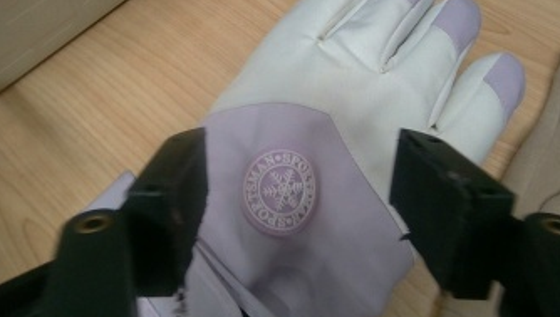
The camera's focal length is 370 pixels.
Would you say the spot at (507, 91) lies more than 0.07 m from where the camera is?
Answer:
Yes
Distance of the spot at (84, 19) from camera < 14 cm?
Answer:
No
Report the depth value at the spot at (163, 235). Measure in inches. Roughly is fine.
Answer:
3 in.
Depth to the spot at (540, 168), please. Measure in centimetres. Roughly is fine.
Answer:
I'd say 19 cm.
